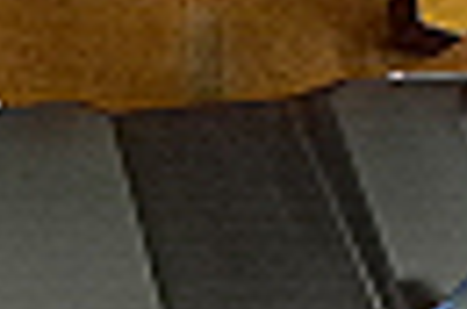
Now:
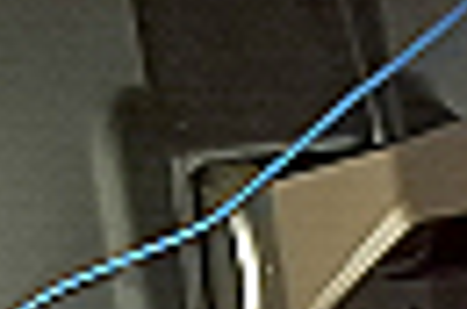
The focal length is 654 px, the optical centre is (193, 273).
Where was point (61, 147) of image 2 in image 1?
out of view
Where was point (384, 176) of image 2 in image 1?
out of view
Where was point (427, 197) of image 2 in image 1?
out of view
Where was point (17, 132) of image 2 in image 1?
out of view
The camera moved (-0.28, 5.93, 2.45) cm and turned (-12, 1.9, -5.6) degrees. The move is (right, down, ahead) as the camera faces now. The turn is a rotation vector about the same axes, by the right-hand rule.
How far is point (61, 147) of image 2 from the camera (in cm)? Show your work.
Same point in image 1: out of view, so can't triangulate
Depth ≈ 38.6 cm
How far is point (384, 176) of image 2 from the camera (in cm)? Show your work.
Same point in image 1: out of view, so can't triangulate
Depth ≈ 25.8 cm
